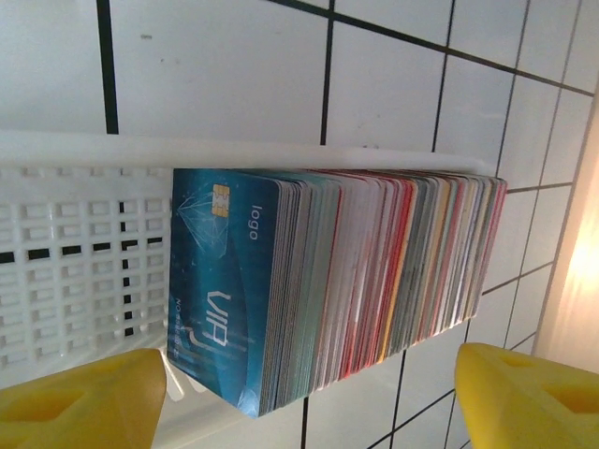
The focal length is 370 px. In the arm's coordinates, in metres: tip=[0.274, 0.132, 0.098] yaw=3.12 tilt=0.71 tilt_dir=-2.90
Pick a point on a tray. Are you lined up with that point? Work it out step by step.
Tray: at (84, 233)
Spot straight below the gripper: (214, 295)
Offset right in the image ≈ -0.031 m
Offset up in the image ≈ 0.022 m
Image right, in the arm's axes = (cos(yaw), sin(yaw)) = (cos(3.12), sin(3.12)) = (-1.000, 0.022)
Image up, in the arm's axes = (-sin(yaw), cos(yaw)) = (-0.022, -1.000)
Move = offset right × image right + offset up × image up = -0.031 × (-1.000, 0.022) + 0.022 × (-0.022, -1.000) = (0.031, -0.023) m
Target = tip + move = (0.274, 0.132) + (0.031, -0.023) = (0.305, 0.109) m
Distance to move = √(0.031² + (-0.023)²) = 0.039 m
Lined up (within 0.02 m)? 0.039 ≥ 0.02, so no
